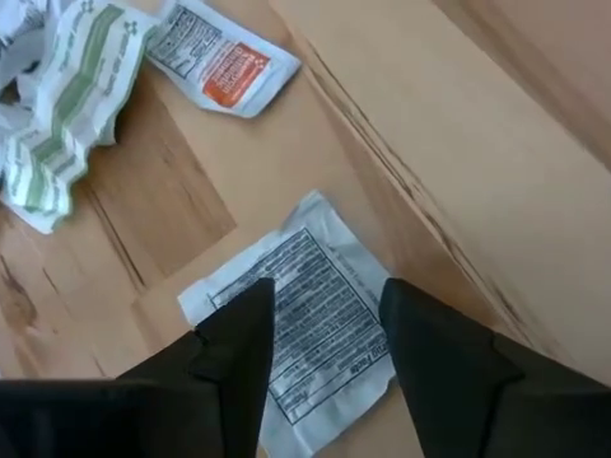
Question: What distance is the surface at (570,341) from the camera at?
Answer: 96 mm

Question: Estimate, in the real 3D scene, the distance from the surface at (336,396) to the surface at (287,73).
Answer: 98 mm

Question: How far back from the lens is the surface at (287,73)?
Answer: 131 mm

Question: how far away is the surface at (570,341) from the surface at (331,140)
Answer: 81 mm

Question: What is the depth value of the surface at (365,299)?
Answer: 111 mm

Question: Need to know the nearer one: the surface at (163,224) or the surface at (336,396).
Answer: The surface at (336,396)

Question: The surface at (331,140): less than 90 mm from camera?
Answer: No

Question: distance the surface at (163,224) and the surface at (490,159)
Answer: 99 mm

